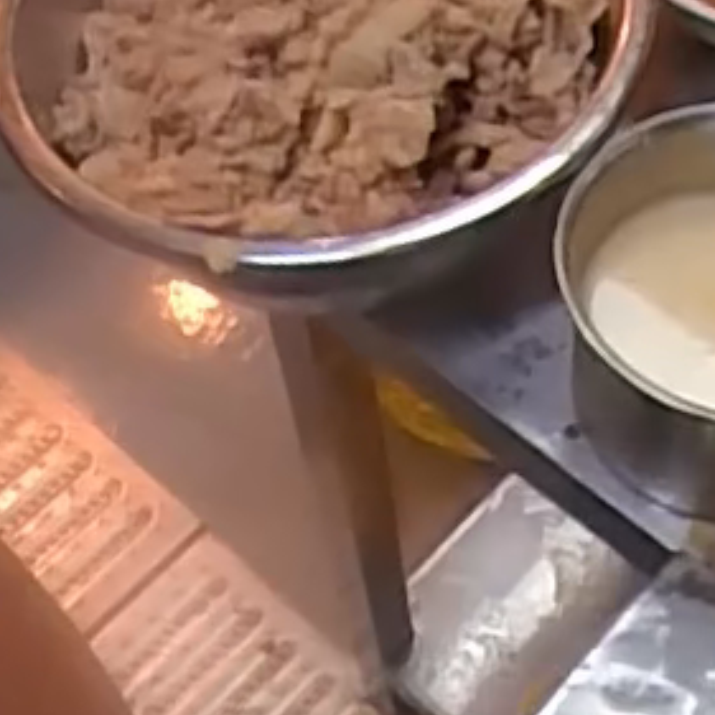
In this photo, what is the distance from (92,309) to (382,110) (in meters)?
1.502

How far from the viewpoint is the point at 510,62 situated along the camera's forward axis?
58.3 cm

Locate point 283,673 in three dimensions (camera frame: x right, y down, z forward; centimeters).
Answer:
(-6.6, 28.3, 135.3)

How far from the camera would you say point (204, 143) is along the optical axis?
1.813ft

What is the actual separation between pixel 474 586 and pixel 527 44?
67.9cm

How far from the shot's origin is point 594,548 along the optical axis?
1.171 m

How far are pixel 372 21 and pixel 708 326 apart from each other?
176 mm

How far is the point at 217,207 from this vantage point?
534 mm

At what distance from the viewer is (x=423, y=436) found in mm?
1437

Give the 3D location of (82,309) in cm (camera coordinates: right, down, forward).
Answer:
(-37.6, -6.8, 200.7)

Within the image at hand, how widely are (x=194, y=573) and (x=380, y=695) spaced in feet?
0.748

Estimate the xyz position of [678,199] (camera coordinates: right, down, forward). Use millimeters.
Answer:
(130, -64, 588)

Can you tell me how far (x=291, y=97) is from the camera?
0.562 m

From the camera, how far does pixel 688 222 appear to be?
0.587m

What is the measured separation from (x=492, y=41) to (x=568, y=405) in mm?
153

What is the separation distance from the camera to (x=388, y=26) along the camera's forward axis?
54.0 centimetres

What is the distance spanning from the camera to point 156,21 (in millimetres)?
615

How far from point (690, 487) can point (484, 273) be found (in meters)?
0.175
